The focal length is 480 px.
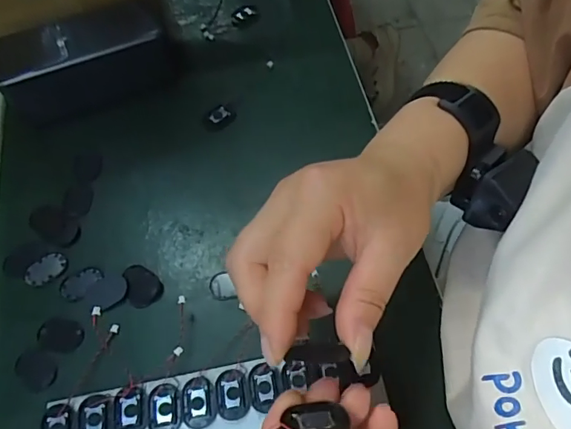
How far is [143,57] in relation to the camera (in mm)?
391

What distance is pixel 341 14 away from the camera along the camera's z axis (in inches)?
44.20

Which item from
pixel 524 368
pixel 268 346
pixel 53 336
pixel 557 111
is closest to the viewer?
pixel 268 346

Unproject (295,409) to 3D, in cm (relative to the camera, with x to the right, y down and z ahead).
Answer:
(0.5, 8.0, 19.5)

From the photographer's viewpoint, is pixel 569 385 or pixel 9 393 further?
pixel 9 393

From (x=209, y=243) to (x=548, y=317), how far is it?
0.221m

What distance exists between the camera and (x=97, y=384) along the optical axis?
297mm

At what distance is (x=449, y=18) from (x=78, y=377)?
1.611m

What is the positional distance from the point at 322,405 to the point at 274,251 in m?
0.068

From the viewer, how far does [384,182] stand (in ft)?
0.706

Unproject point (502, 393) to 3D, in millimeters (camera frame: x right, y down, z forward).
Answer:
(104, 85, 217)

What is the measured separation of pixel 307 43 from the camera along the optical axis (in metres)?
0.447

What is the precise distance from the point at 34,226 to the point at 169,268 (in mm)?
104

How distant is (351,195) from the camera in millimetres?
207

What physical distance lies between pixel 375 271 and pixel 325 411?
63 millimetres

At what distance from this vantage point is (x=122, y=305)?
323 mm

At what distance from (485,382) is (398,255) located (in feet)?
0.257

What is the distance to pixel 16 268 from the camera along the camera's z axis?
34.0 centimetres

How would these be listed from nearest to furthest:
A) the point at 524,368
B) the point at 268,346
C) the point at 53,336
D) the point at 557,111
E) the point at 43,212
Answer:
1. the point at 268,346
2. the point at 524,368
3. the point at 557,111
4. the point at 53,336
5. the point at 43,212

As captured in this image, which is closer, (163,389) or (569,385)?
(569,385)

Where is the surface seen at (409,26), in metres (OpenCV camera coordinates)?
(0.414, -0.619, 1.559)

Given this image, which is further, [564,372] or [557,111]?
[557,111]

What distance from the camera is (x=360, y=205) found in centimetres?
20.8
